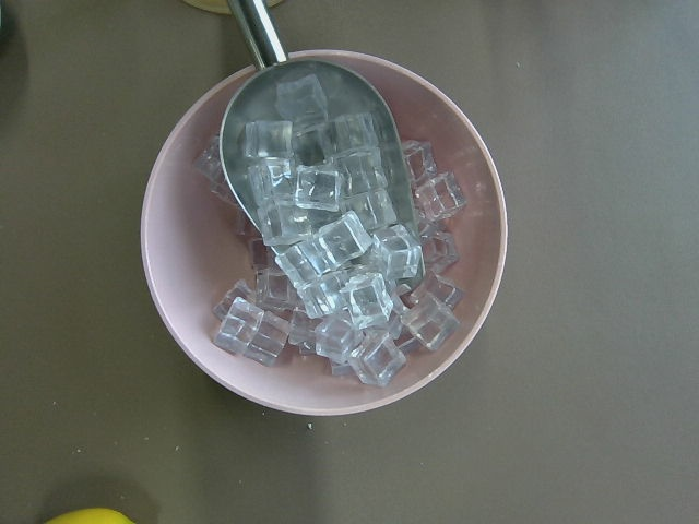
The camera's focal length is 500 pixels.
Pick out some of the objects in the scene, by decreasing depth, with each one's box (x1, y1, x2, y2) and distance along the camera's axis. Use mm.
1. clear ice cube: [420, 230, 459, 273], 324 mm
2. clear ice cube: [213, 279, 256, 321], 323 mm
3. clear ice cube: [402, 140, 437, 187], 319 mm
4. clear ice cube: [414, 171, 466, 221], 315 mm
5. pink bowl: [141, 50, 507, 415], 312 mm
6. clear ice cube: [242, 311, 291, 366], 305 mm
7. clear ice cube: [407, 271, 464, 310], 301 mm
8. clear ice cube: [213, 297, 264, 354], 299 mm
9. clear ice cube: [402, 293, 460, 352], 291 mm
10. clear ice cube: [316, 314, 363, 362], 287 mm
11. clear ice cube: [347, 330, 406, 386], 287 mm
12. clear ice cube: [331, 112, 379, 153], 282 mm
13. clear ice cube: [335, 147, 388, 195], 282 mm
14. clear ice cube: [341, 189, 398, 231], 281 mm
15. clear ice cube: [294, 164, 341, 211], 279 mm
16. clear ice cube: [275, 74, 328, 124], 278 mm
17. clear ice cube: [374, 224, 422, 279], 278 mm
18. clear ice cube: [343, 273, 393, 329], 274 mm

